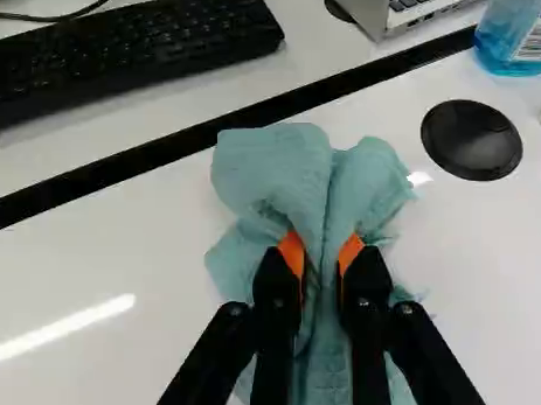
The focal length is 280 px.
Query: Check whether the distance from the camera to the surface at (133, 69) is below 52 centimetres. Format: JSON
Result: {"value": true}
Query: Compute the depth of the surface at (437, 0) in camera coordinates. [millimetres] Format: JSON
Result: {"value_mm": 268}
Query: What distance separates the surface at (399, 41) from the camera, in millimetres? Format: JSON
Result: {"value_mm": 277}
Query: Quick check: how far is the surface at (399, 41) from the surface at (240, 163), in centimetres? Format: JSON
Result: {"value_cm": 24}
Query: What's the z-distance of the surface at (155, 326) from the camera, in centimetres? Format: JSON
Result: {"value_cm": 21}
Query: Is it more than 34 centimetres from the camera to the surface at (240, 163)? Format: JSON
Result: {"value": false}
